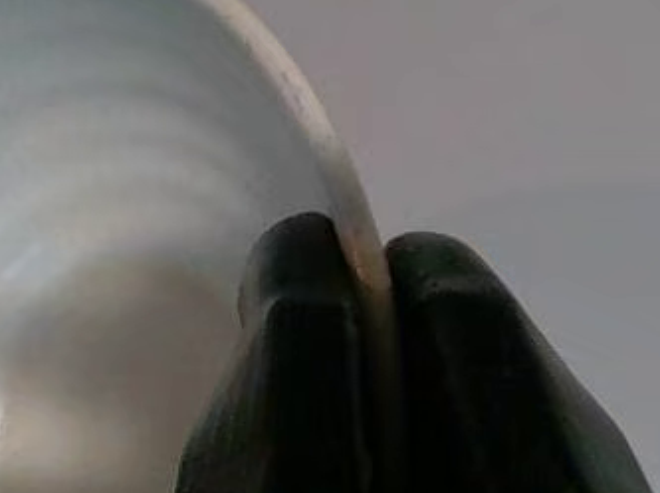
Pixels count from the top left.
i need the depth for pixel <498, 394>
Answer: In camera coordinates, pixel <498, 394> has a depth of 6.7 cm.
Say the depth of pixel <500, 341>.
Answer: Pixel <500, 341> lies at roughly 7.1 cm from the camera.
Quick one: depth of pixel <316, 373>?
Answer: Along the camera's viewing axis, pixel <316, 373> is 6.8 cm out.
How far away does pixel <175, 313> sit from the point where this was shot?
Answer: Along the camera's viewing axis, pixel <175, 313> is 15.1 cm out.
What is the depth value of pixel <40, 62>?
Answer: The depth at pixel <40, 62> is 14.3 cm.
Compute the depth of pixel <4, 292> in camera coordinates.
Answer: By my estimate, pixel <4, 292> is 16.6 cm from the camera.
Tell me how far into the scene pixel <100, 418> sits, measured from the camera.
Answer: The depth of pixel <100, 418> is 15.7 cm.
